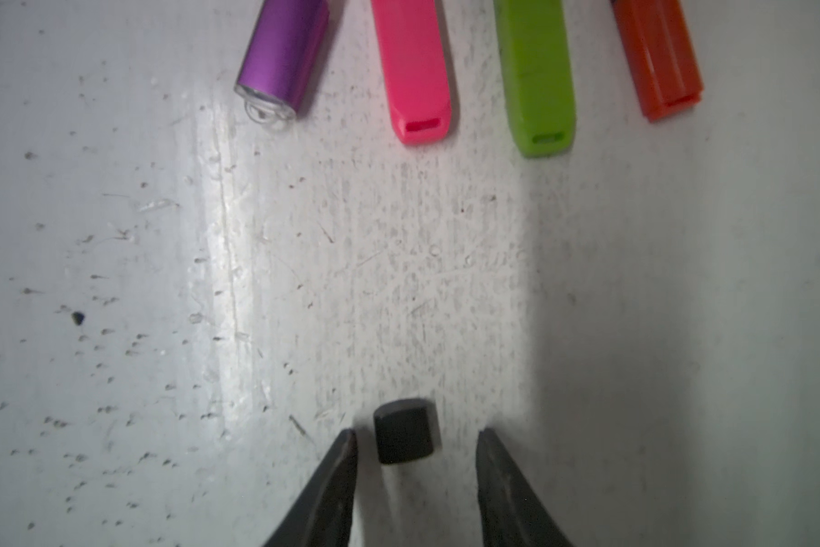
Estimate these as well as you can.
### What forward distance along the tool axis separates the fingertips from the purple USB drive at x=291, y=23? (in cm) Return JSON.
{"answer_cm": 4}

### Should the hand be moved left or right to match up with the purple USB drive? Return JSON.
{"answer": "left"}

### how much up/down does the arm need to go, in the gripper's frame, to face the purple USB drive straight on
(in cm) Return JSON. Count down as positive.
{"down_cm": -11}

